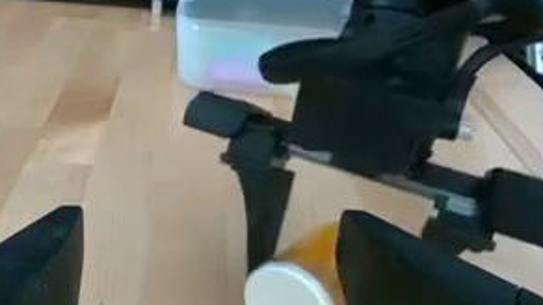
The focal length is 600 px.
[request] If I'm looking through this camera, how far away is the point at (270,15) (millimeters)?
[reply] The point at (270,15) sits about 653mm away.
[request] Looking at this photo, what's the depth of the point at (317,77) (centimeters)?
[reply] I'd estimate 25.8cm.
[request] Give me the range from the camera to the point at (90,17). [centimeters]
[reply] Approximately 68.3cm.
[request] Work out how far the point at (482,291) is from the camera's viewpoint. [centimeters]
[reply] Somewhere near 7.9cm.
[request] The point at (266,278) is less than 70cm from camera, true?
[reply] Yep
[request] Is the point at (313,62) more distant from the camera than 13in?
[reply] Nope
